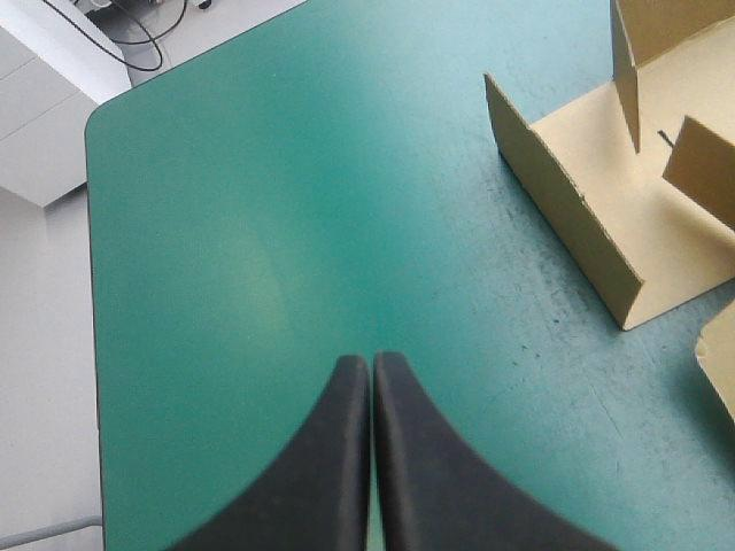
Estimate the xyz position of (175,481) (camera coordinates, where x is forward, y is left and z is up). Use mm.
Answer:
(462, 151, -189)

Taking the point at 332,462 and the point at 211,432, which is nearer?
the point at 332,462

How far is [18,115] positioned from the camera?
1.615 metres

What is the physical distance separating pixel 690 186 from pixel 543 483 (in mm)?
224

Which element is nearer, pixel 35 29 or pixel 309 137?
pixel 309 137

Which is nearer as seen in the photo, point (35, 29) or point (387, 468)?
point (387, 468)

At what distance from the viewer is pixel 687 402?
366mm

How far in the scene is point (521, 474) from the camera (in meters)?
0.382

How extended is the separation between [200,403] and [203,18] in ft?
5.988

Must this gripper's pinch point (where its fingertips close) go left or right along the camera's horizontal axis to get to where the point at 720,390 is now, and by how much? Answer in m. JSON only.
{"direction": "right", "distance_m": 0.209}

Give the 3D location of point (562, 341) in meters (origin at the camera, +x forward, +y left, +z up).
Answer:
(0.405, -0.141, -0.067)

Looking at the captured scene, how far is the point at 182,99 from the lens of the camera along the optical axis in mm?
629

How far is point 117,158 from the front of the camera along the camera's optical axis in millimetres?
628

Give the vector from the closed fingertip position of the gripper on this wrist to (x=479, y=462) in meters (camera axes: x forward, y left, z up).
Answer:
(-0.042, -0.014, 0.002)

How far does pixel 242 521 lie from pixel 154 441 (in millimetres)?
468

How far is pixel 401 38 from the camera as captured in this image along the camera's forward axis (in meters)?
0.558

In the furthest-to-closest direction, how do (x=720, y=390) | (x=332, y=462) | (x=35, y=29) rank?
(x=35, y=29) → (x=720, y=390) → (x=332, y=462)

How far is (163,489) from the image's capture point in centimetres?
46.3

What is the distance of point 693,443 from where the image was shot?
1.172 ft

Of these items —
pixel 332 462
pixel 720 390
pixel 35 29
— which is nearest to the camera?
pixel 332 462

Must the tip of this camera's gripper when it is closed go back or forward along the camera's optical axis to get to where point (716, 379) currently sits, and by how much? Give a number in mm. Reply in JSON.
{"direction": "forward", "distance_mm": 220}

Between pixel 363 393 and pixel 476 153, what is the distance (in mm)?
411

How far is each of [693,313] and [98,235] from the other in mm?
541

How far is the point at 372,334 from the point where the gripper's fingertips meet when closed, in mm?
336

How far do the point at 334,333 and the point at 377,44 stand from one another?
0.964 ft

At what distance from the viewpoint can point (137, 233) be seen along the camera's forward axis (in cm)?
57.7

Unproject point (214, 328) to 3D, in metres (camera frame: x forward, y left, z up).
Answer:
(0.504, 0.132, -0.072)
